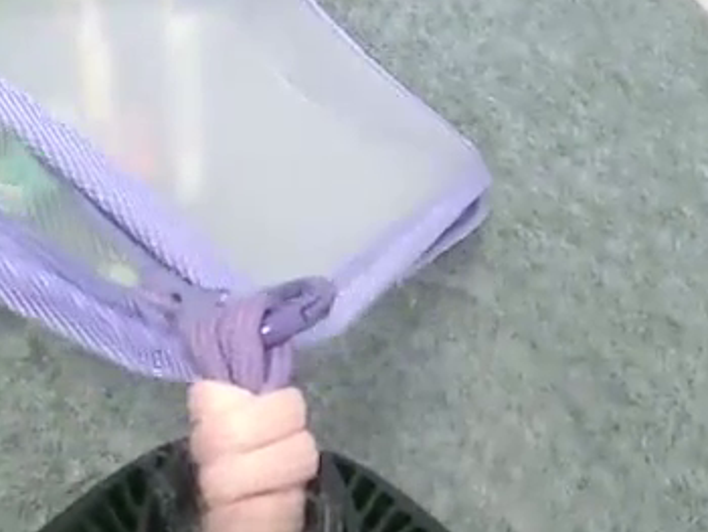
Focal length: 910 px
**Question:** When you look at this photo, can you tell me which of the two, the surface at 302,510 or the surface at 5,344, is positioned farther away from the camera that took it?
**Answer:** the surface at 5,344

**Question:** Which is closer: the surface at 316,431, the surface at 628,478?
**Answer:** the surface at 316,431

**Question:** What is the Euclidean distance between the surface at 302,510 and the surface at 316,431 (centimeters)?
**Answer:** 16.7 centimeters

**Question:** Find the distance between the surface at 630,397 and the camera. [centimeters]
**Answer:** 35.7 centimeters

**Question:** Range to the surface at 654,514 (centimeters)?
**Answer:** 33.7 centimeters

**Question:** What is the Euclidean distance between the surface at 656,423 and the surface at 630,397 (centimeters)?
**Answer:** 1.4 centimeters

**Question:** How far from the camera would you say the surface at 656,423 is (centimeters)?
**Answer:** 35.7 centimeters

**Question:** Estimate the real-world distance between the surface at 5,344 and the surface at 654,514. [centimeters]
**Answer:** 23.5 centimeters

